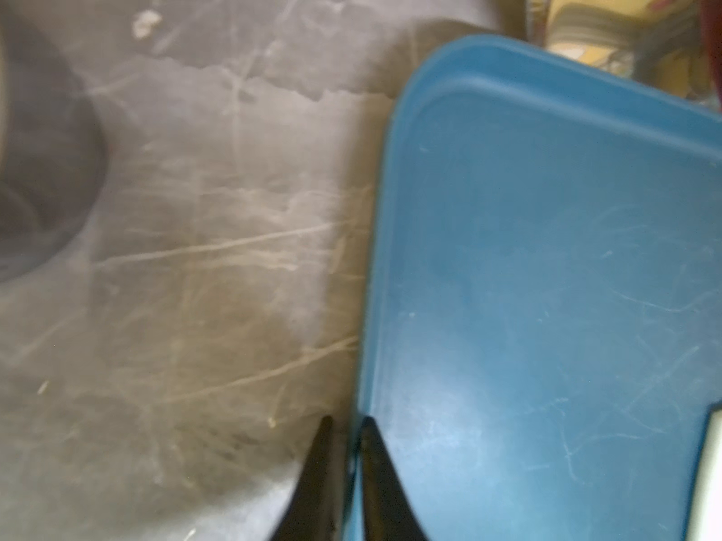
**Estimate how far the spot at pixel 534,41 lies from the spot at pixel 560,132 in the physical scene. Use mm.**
Estimated: 32 millimeters.

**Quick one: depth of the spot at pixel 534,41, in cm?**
Somewhere near 11.0 centimeters.

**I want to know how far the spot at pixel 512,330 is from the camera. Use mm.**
Approximately 113 millimeters.

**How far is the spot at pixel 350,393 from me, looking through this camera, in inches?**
Roughly 4.0 inches.

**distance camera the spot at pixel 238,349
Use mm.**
Around 89 millimeters.

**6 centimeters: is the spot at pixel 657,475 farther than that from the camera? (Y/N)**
Y

